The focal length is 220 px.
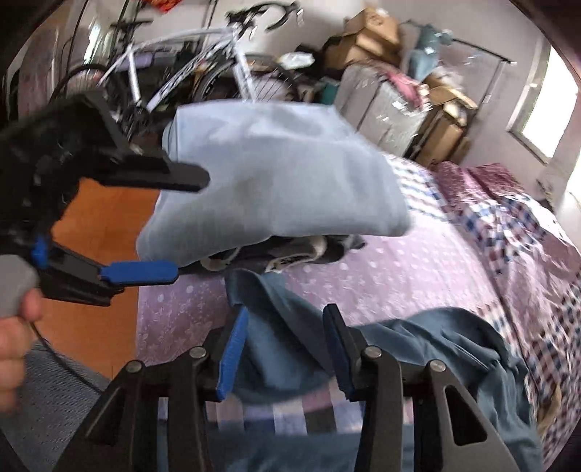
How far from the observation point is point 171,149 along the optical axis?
0.26m

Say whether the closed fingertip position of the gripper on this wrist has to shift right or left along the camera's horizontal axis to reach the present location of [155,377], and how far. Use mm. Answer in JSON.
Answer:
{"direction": "left", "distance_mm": 49}

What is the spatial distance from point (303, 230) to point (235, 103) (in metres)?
0.31

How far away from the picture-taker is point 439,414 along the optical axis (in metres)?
0.04

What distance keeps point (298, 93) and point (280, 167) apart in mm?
1263

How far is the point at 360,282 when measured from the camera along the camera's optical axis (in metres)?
0.22

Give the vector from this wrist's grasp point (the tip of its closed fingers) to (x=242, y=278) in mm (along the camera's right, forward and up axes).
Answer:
(-35, 36, 17)

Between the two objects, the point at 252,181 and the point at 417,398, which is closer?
the point at 417,398

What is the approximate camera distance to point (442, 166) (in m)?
0.64

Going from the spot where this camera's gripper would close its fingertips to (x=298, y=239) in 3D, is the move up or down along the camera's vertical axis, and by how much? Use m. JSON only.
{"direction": "up", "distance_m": 0.048}

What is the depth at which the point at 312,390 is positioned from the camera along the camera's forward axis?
0.491 feet

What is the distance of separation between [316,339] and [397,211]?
0.441ft

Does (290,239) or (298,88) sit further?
(298,88)

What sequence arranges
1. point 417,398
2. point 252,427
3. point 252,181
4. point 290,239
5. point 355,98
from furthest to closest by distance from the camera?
point 355,98
point 290,239
point 252,181
point 252,427
point 417,398

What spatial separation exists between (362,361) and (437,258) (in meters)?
0.35

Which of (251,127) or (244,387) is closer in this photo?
(244,387)

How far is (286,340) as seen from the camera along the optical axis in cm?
16.2

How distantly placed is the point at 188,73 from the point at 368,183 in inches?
47.22

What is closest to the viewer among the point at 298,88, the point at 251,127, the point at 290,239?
the point at 290,239

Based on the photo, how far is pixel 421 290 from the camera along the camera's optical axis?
0.24 m

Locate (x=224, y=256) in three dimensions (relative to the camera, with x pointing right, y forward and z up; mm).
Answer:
(-56, 198, -4)

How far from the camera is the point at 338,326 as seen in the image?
0.303 ft

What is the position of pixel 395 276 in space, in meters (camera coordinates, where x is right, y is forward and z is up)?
(0.125, 0.235, -0.028)

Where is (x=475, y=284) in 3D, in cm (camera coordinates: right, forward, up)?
(38.3, 32.9, -6.6)

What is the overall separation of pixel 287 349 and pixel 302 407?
5.1 cm

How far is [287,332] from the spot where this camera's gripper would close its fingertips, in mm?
43

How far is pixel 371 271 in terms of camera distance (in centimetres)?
23.1
